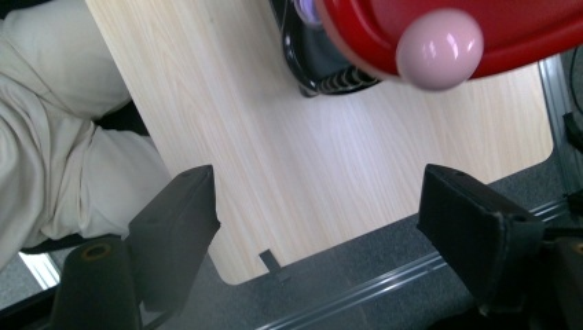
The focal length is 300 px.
<question>What's the camera depth reading for pixel <465, 116>? In millimetres, please. Return JSON.</question>
<answer>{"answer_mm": 471}</answer>
<question>What's the depth of pixel <289, 52> in this frame? In millimetres, please. Return JSON.</question>
<answer>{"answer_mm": 333}</answer>
<question>which is deeper pixel <55, 242> or pixel <202, 98>
Return JSON.</question>
<answer>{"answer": "pixel <55, 242>"}</answer>
<question>Guess how far pixel <17, 211> is from the lens. In millimetres, please. Return JSON.</question>
<answer>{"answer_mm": 460}</answer>
<question>How far is pixel <55, 242> away from pixel <289, 52>? In millimetres, please. Return JSON.</question>
<answer>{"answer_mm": 585}</answer>
<question>What's the distance to pixel <292, 187> from the camera position? In millimetres, please. Return JSON.</question>
<answer>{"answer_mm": 476}</answer>
<question>How far is pixel <142, 157> from me, looking through this camera? In millimetres, please. Return JSON.</question>
<answer>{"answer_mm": 546}</answer>
<question>What is the true 3D distance from pixel <465, 116> to pixel <142, 157>? In millimetres, please. Return JSON.</question>
<answer>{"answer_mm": 559}</answer>
